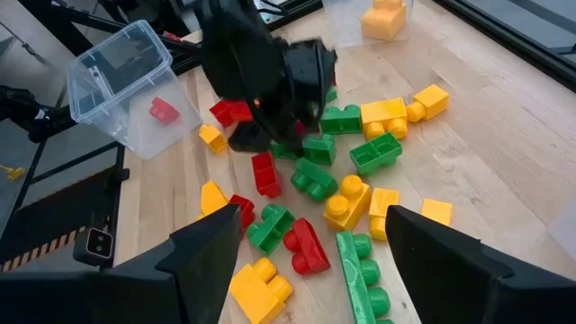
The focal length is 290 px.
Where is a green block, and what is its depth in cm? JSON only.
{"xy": [376, 153], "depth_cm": 38.8}
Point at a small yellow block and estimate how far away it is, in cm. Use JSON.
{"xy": [436, 210], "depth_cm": 32.9}
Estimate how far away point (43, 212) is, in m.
1.989
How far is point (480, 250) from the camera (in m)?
0.070
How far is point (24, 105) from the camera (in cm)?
70.1
